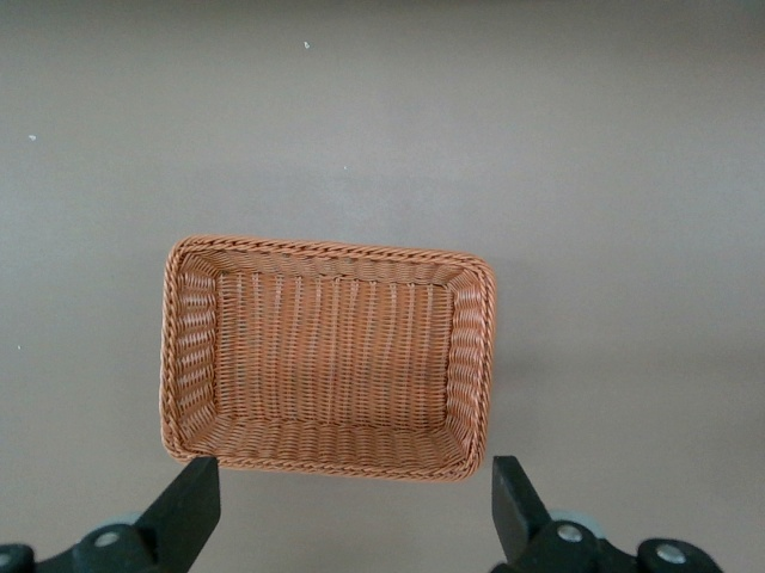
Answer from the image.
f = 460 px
The real width of the brown wicker basket is roughly 24.1 cm.
In real life, the brown wicker basket is about 34.1 cm long.
The brown wicker basket has a depth from the camera of 54.1 cm.
